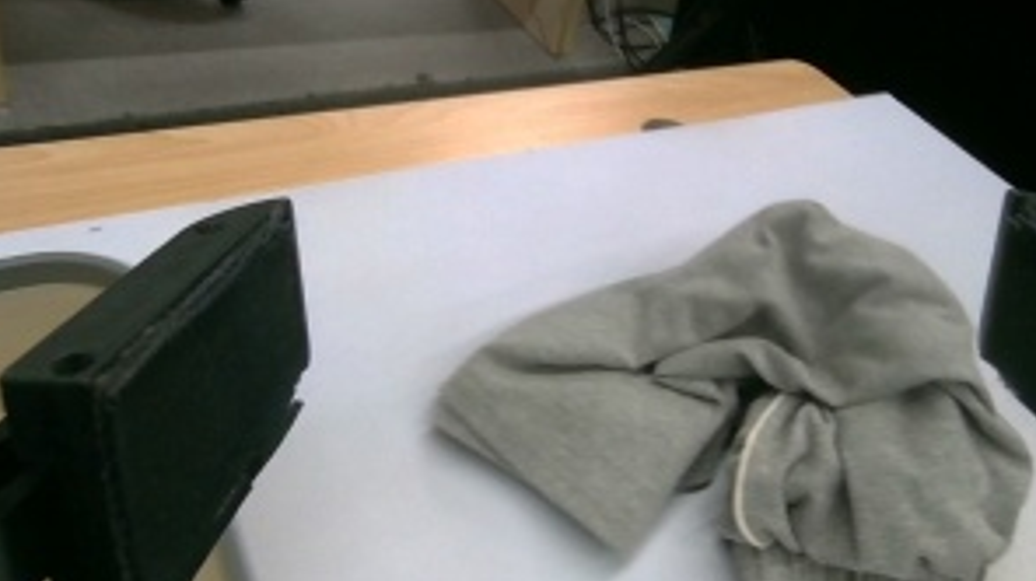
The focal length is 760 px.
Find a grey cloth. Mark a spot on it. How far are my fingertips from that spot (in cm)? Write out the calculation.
Where the fingertips would meet: pixel (628, 232), depth ≈ 11.4 cm
Grey cloth: pixel (768, 365), depth ≈ 33.8 cm
Ahead = object depth − fingertip depth = 33.8 − 11.4 = 22.4 cm
Right of the fingertips ≈ 8.1 cm
Down from the fingertips ≈ 7.4 cm
Total distance = √(ahead² + right² + down²) = √(22.4² + 8.1² + 7.4²) = 24.9 cm
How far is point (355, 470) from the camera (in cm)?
31.4
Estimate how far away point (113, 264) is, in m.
0.26
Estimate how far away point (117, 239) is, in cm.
37.9
